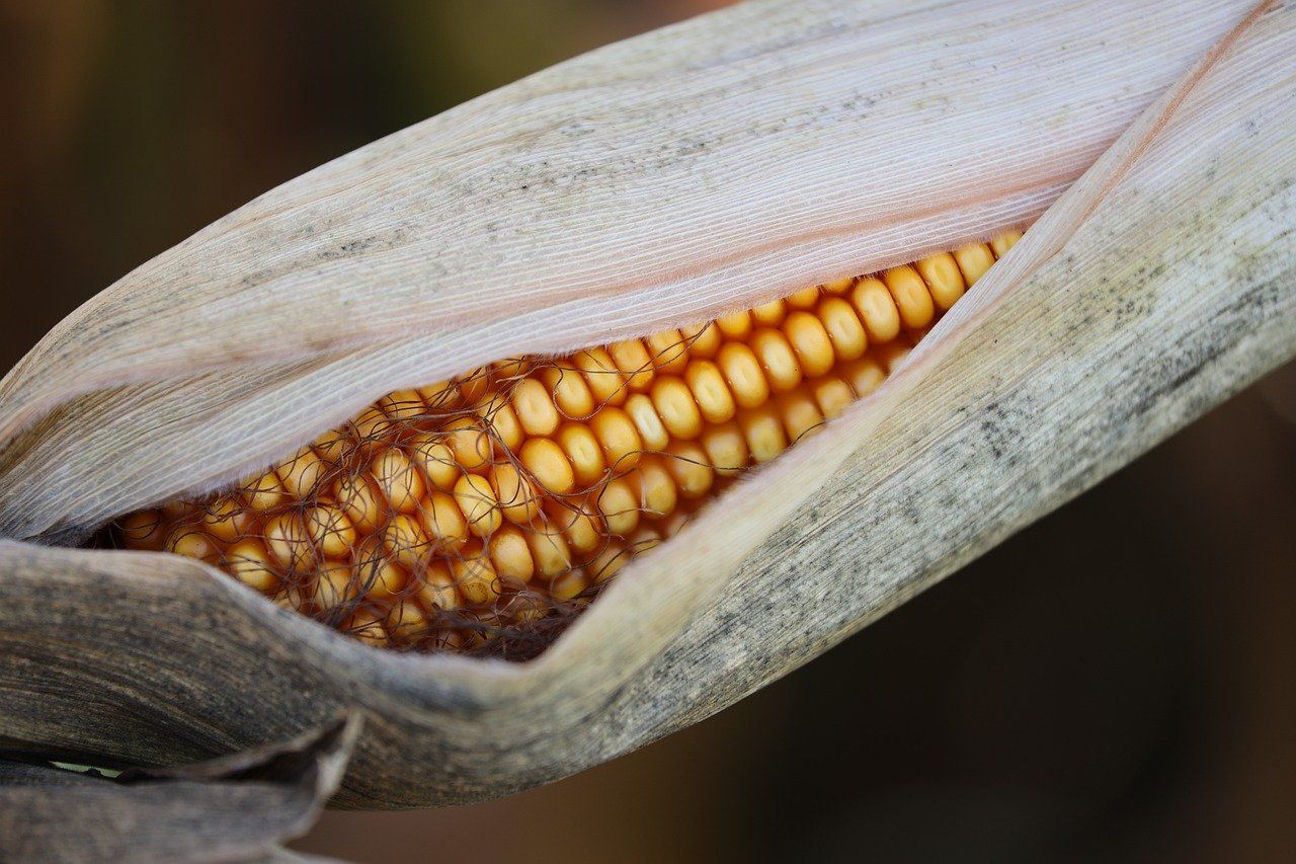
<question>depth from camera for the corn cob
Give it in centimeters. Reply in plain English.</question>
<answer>Roughly 12.9 cm from the viewpoint.</answer>
